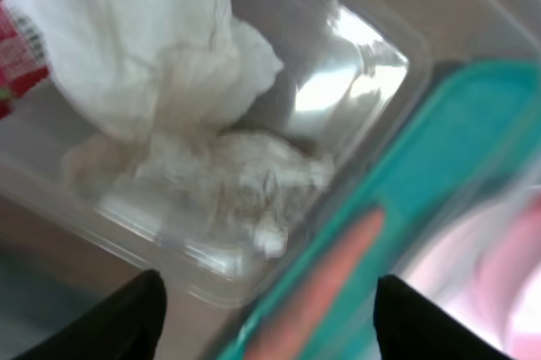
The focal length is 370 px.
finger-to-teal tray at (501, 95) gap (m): 0.181
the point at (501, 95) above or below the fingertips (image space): above
